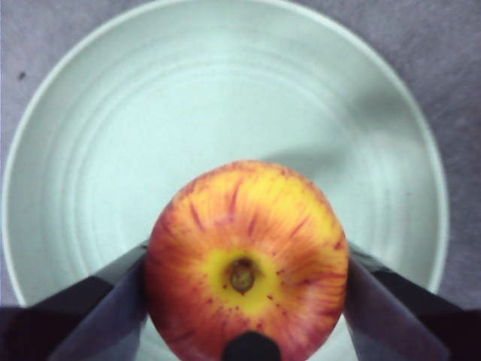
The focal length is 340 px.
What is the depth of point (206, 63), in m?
0.173
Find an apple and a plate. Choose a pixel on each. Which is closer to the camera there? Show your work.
Apple: at (246, 256), depth ≈ 9.5 cm
Plate: at (225, 91), depth ≈ 17.5 cm
Comparison: 9.5 < 17.5
Closer to the camera: apple
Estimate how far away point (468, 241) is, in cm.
16.5
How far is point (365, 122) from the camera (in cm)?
16.4
